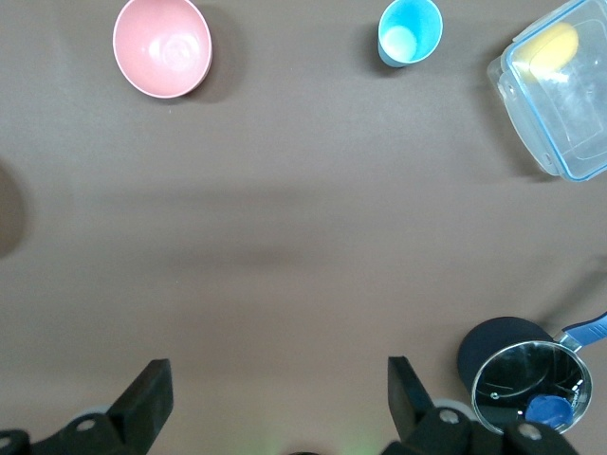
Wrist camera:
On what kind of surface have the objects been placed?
The objects are on a plain, smooth, greyish-beige surface.
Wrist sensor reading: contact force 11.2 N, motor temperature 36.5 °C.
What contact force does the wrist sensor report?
The reported contact force is 11.2 N.
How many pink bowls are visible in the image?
There is one pink bowl.
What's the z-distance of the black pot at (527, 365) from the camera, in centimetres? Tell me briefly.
Depth: 54.7 cm.
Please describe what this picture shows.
The picture shows a pink bowl, a blue cup, a clear container with a yellow item inside, and a dark pot with a blue handle, with black gripper fingers at the lower edge.
